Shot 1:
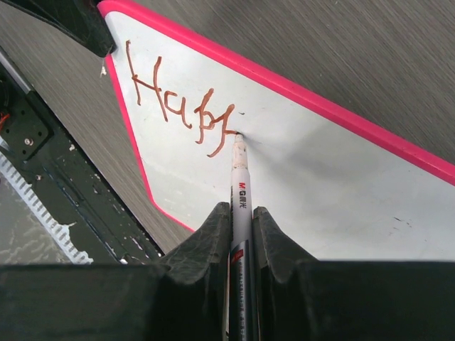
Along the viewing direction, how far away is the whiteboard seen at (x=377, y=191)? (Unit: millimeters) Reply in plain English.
Somewhere near 149 mm.
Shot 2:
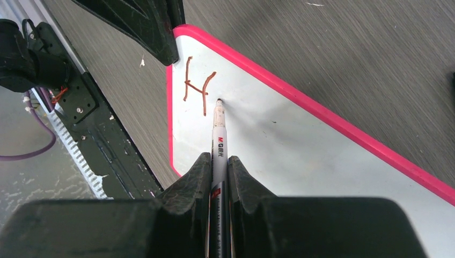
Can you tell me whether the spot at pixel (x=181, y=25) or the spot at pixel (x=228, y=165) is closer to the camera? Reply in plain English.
Closer: the spot at pixel (x=228, y=165)
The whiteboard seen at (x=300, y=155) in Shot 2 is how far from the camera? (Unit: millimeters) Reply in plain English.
168 mm.
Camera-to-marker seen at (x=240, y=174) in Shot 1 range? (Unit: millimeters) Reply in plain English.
Roughly 149 mm from the viewpoint.
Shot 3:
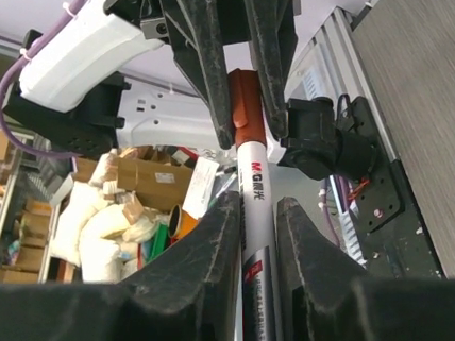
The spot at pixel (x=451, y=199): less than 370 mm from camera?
No
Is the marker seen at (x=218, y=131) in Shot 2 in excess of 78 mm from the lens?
Yes
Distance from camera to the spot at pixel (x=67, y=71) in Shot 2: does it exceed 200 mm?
Yes
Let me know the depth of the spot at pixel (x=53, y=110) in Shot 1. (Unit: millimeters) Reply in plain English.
Estimated at 453 mm.
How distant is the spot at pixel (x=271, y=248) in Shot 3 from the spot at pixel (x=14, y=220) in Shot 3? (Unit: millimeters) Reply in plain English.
About 4337 mm, straight-line.
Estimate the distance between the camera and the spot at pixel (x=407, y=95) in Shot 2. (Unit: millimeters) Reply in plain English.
Maybe 320 mm.
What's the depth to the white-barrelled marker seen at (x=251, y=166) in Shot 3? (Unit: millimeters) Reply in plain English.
The camera is 147 mm from the white-barrelled marker seen at (x=251, y=166) in Shot 3.
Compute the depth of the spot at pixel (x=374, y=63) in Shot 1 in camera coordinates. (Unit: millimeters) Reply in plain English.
That's 328 mm.
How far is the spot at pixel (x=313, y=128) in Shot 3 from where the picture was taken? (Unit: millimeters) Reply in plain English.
Roughly 543 mm from the viewpoint.
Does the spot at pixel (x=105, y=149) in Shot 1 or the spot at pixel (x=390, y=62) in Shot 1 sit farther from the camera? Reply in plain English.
The spot at pixel (x=105, y=149) in Shot 1, by depth.
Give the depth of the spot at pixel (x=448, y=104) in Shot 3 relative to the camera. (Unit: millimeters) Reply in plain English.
Roughly 517 mm from the viewpoint.
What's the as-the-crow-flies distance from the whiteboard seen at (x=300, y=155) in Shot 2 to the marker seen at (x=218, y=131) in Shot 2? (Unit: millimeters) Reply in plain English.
About 63 mm apart.
